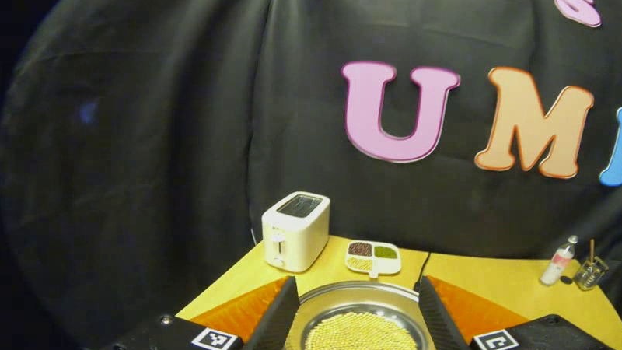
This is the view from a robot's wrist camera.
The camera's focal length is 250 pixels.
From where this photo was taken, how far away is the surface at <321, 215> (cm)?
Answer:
The depth is 65.4 centimeters.
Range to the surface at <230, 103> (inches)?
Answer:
Somewhere near 29.2 inches.
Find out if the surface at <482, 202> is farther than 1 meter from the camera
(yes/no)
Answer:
no
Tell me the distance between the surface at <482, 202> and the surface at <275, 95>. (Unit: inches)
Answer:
Somewhere around 28.4 inches.
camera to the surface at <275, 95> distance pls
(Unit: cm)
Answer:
The surface at <275, 95> sits about 75.2 centimeters away.
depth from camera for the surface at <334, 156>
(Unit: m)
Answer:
0.720 meters or so.
